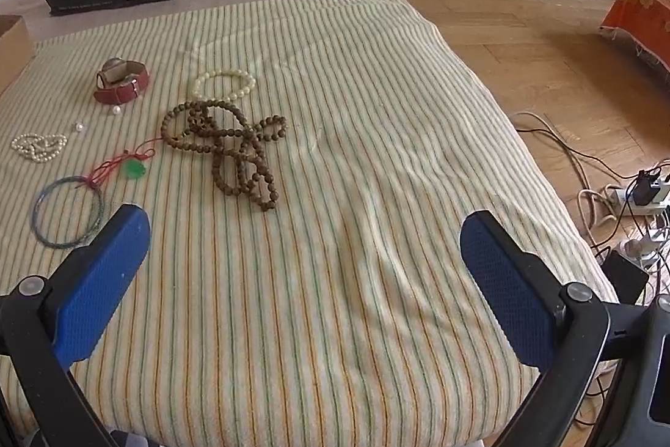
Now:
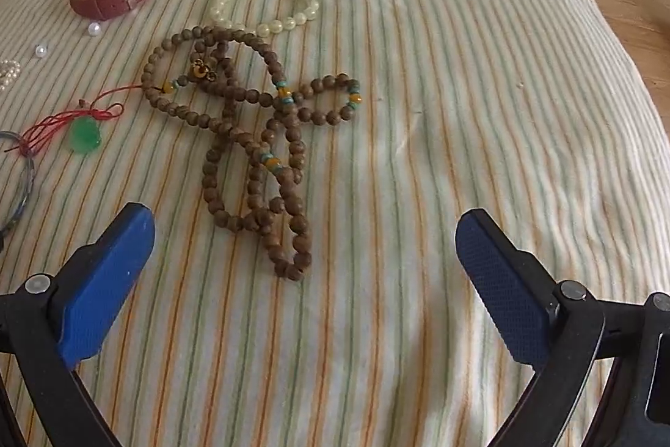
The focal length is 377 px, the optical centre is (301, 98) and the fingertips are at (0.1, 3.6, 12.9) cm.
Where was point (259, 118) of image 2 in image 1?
[236, 142]
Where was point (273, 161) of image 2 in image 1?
[251, 157]
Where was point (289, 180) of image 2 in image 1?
[261, 164]
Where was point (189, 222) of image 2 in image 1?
[210, 198]
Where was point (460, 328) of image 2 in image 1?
[363, 221]
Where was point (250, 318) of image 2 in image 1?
[253, 233]
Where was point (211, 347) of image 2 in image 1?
[236, 251]
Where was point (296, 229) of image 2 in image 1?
[269, 186]
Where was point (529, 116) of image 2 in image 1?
[387, 119]
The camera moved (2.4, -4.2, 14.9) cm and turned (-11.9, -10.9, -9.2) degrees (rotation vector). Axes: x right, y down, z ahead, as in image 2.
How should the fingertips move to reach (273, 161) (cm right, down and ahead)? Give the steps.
Same point in image 1: (251, 157)
Lens distortion: small
Corrected for the turn = (251, 157) rotated by (11.9, 10.9, 9.2) degrees = (321, 75)
Disparity in y = 75 - 161 = -86 px
Pixels from centre = 75 - 98 = -23 px
Depth = (focal length * move down - pixels from centre * move ahead) / disparity = (377 * (-4.2) - (-23) * 14.9) / (-86) = (-1583.4 - (-342.7)) / (-86) = -1240.7 / (-86) = 14.4 cm
Right of the camera = (x - centre x) * depth / focal length = (273 - 301) * 14.4 / 377 = -1.1 cm
Down from the camera = (y - centre y) * depth / focal length = (161 - 98) * 14.4 / 377 = 2.4 cm
Offset = (right, down, depth) - fingertips = (-1.1, 2.4, 14.4) - (0.1, 3.6, 12.9) = (-1.2, -1.2, 1.5) cm
Would closing now pinch that exact spot? no
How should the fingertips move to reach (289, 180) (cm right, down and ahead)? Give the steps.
Same point in image 1: (261, 164)
Lens distortion: small
Corrected for the turn = (261, 164) rotated by (11.9, 10.9, 9.2) degrees = (329, 84)
Disparity in y = 84 - 180 = -96 px
Pixels from centre = 84 - 98 = -14 px
Depth = (focal length * move down - pixels from centre * move ahead) / disparity = (377 * (-4.2) - (-14) * 14.9) / (-96) = (-1583.4 - (-208.6)) / (-96) = -1374.8 / (-96) = 14.3 cm
Right of the camera = (x - centre x) * depth / focal length = (289 - 301) * 14.3 / 377 = -0.5 cm
Down from the camera = (y - centre y) * depth / focal length = (180 - 98) * 14.3 / 377 = 3.1 cm
Offset = (right, down, depth) - fingertips = (-0.5, 3.1, 14.3) - (0.1, 3.6, 12.9) = (-0.6, -0.5, 1.4) cm
Would closing now pinch that exact spot? maybe
